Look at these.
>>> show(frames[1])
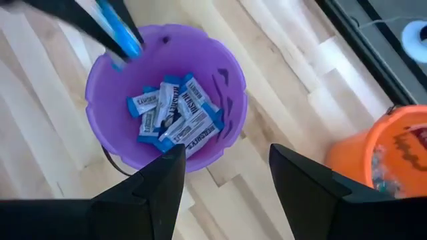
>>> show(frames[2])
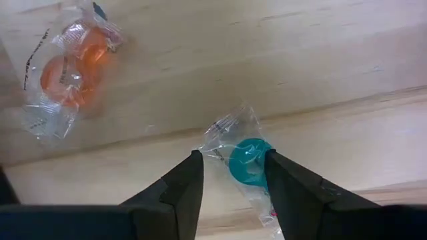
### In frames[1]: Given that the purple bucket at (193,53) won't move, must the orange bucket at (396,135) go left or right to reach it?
left

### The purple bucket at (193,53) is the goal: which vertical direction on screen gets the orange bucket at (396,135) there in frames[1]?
up

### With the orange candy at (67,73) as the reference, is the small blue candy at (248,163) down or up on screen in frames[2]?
down

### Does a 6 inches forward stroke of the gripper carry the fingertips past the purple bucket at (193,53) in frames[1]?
no

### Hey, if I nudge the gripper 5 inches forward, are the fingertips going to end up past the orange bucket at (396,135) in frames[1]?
no

